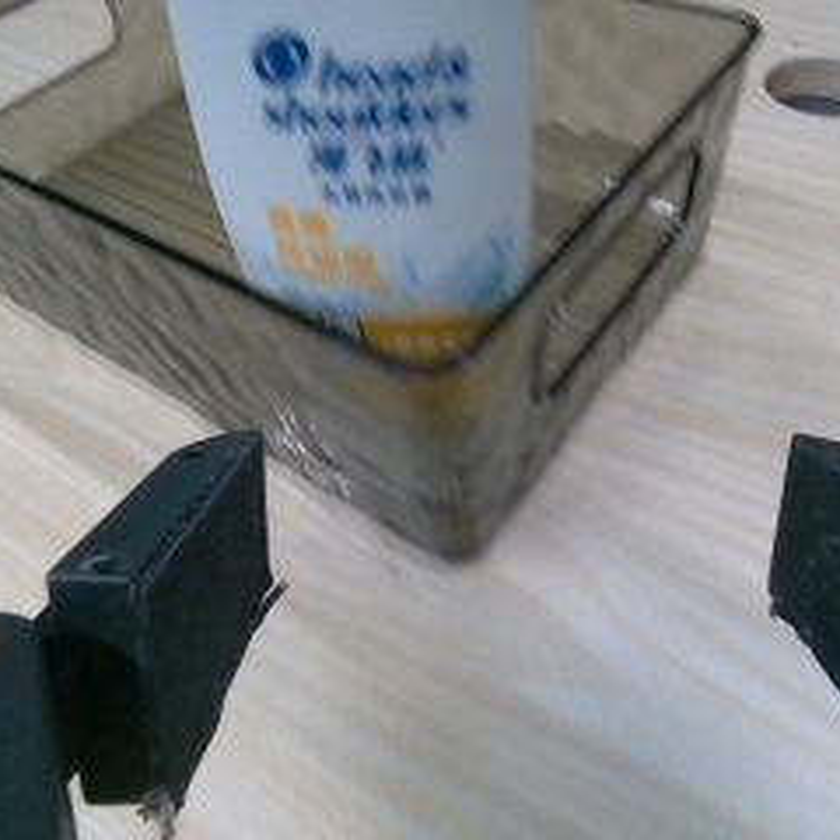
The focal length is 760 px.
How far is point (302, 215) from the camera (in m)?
0.142
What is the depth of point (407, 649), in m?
0.185
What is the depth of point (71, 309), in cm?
23.9
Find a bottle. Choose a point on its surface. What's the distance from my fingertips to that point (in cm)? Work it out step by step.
Where the fingertips would meet: pixel (507, 464), depth ≈ 11.2 cm
Bottle: pixel (358, 96), depth ≈ 12.5 cm
Ahead = object depth - fingertip depth = 12.5 - 11.2 = 1.3 cm
Right of the fingertips ≈ -2.3 cm
Down from the fingertips ≈ -6.0 cm
Distance = sqrt(ahead^2 + right^2 + down^2) = sqrt(1.3^2 + (-2.3)^2 + (-6.0)^2) = 6.6 cm
